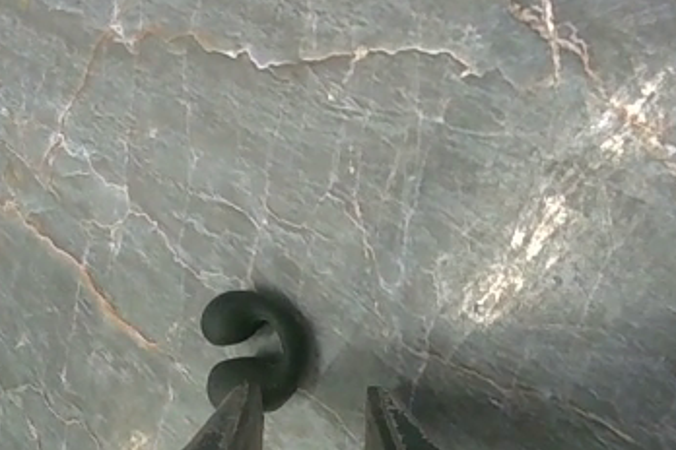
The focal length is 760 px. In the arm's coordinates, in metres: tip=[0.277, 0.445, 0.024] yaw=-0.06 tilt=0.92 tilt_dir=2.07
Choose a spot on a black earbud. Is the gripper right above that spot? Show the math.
Black earbud: pixel (236, 317)
Where the gripper would land: (346, 394)
Offset right in the picture ≈ -0.025 m
Offset up in the picture ≈ 0.016 m
Picture right, in the arm's axes = (cos(yaw), sin(yaw)) = (cos(-0.06), sin(-0.06)) = (0.998, -0.060)
Picture up, in the arm's axes = (-sin(yaw), cos(yaw)) = (0.060, 0.998)
Move = offset right × picture right + offset up × picture up = -0.025 × (0.998, -0.060) + 0.016 × (0.060, 0.998) = (-0.024, 0.017) m
Target = tip + move = (0.277, 0.445) + (-0.024, 0.017) = (0.253, 0.462) m
Length of the move = √((-0.024)² + 0.017²) = 0.029 m
Lined up (within 0.02 m)? 0.029 ≥ 0.02, so no
